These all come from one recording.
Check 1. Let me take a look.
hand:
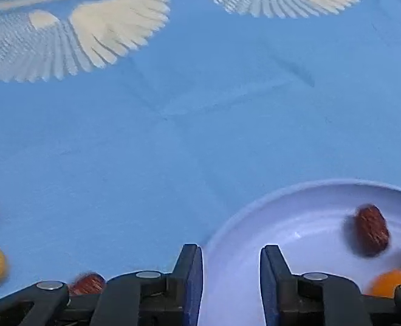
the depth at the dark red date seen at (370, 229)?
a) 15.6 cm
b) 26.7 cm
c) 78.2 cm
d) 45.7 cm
b)
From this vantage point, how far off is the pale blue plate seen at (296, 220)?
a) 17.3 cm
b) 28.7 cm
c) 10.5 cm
b)
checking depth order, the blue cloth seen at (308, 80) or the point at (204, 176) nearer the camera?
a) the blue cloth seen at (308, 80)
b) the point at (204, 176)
b)
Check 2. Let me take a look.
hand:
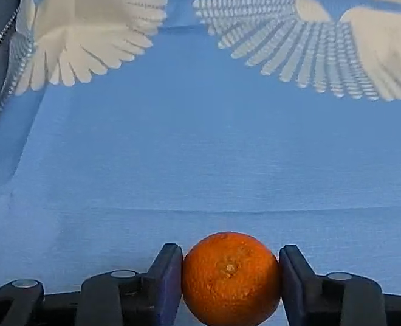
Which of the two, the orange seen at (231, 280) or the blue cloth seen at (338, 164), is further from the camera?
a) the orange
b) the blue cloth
b)
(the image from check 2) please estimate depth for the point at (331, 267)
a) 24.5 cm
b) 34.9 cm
a)
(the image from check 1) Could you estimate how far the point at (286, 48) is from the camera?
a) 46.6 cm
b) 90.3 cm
a)
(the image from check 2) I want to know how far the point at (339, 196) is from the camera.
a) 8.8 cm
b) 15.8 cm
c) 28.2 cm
c)
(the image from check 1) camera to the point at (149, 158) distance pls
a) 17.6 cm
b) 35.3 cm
b)
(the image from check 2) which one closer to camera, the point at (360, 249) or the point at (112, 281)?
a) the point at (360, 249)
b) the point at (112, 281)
b)
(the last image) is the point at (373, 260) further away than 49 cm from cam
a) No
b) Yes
a)
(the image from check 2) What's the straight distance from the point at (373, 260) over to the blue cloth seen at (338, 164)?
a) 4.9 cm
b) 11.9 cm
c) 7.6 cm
c)
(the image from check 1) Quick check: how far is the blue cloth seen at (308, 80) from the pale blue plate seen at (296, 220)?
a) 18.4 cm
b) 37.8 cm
a)
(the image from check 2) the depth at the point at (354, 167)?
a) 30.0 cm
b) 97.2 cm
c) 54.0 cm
a)
